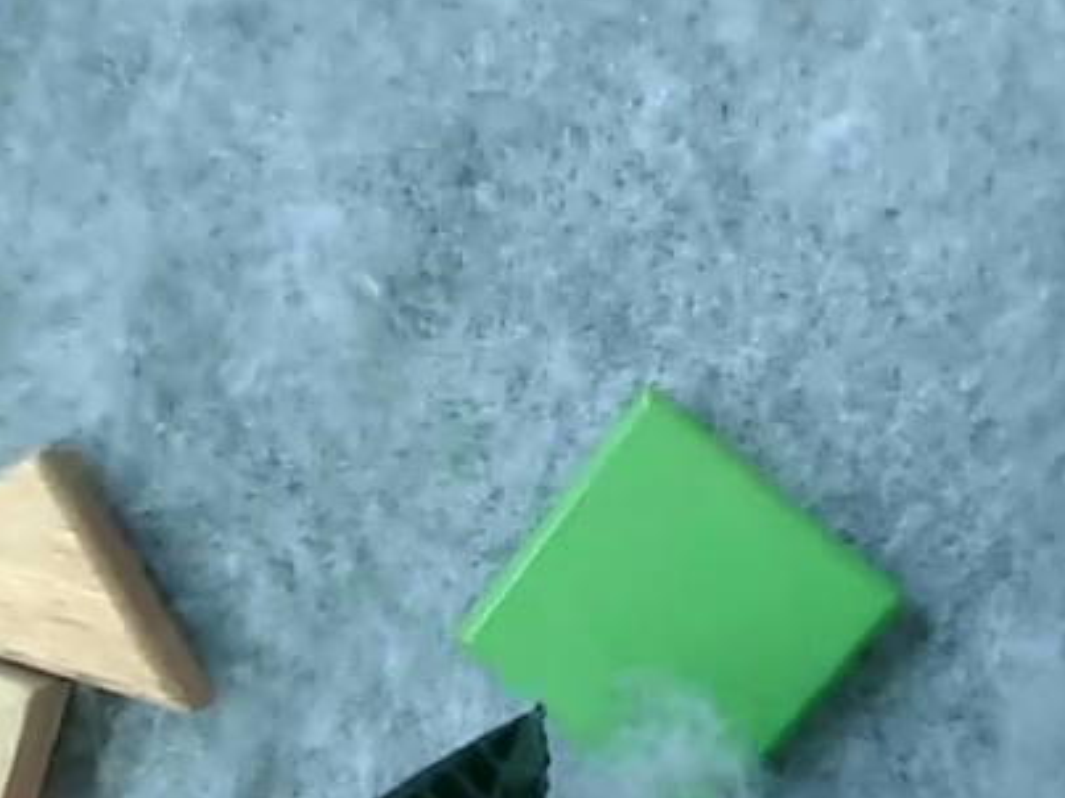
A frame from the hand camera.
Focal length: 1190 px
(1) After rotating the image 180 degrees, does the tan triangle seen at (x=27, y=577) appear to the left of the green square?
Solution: no
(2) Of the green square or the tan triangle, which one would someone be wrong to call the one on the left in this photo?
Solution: the green square
